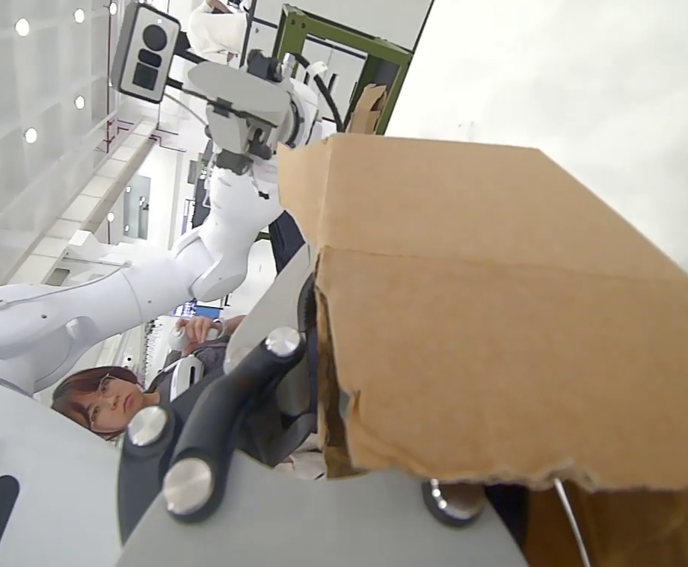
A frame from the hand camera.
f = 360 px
Checking: how far is the surface at (292, 304) from my camera right now, in m?
0.100m.
Checking: how far is the surface at (219, 237) from my camera right now, in m?
0.530m.
Checking: how far is the surface at (497, 356) from my camera right now, in m?
0.067m.
Checking: how far is the surface at (473, 328) from my camera right now, in m?
0.070m.
Checking: how far is the surface at (41, 456) from my camera right now, in m?
0.322m.
Checking: how far is the surface at (586, 130) from my camera right now, in m?
0.257m.
How far is the surface at (627, 203) from where the picture was taken, in m?
0.229m.
